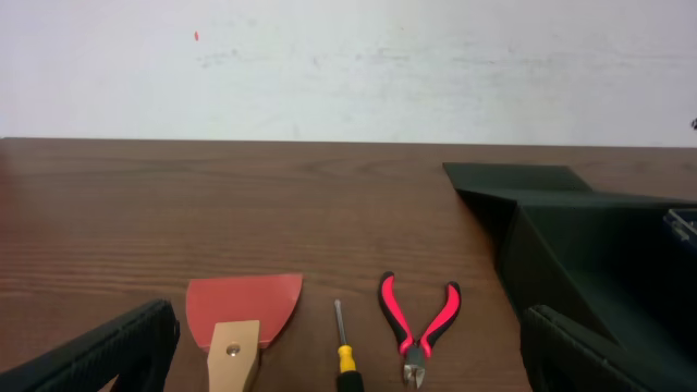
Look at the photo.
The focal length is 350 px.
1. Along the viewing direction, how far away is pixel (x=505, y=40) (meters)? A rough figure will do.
It's 0.59 m away.
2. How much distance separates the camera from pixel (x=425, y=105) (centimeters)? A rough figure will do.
Its depth is about 64 cm.
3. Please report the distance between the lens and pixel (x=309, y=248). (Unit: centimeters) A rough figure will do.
About 38 cm from the camera.
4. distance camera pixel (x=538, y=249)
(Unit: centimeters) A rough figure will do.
About 29 cm from the camera.
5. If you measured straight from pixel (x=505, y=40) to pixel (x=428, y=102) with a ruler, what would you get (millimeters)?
Estimated: 160 mm.
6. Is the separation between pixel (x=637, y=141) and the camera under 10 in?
No.
